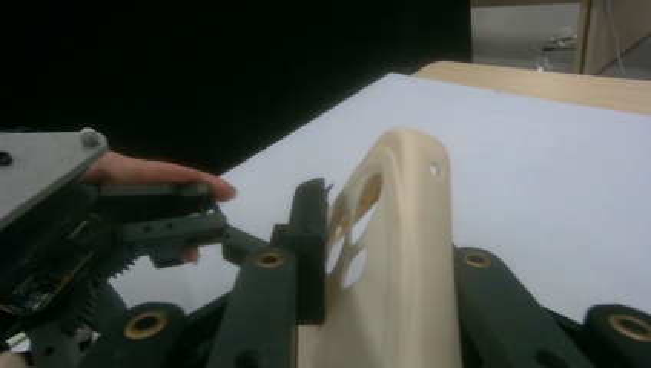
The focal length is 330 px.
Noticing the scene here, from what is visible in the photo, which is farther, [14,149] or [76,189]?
[76,189]

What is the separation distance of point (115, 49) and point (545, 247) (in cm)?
77.0

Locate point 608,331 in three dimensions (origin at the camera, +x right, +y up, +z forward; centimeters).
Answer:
(4.6, -2.4, 5.4)

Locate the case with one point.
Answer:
(403, 223)

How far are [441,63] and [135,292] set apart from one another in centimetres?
54.6

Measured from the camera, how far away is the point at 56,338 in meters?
0.13

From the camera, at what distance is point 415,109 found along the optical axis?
1.421 feet

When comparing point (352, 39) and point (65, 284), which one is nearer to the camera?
point (65, 284)

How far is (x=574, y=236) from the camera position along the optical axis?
0.23m

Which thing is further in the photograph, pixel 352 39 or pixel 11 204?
pixel 352 39

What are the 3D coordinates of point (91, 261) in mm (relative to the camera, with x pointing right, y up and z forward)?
(-104, -34, 147)

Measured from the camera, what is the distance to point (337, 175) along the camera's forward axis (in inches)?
14.78

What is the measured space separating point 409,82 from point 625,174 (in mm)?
305

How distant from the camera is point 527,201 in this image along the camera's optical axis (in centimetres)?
26.2

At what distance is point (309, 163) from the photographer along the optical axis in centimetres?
41.3

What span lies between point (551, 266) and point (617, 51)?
179.5 cm

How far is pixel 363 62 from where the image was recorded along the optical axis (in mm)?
1077

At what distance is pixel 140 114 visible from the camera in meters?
0.71
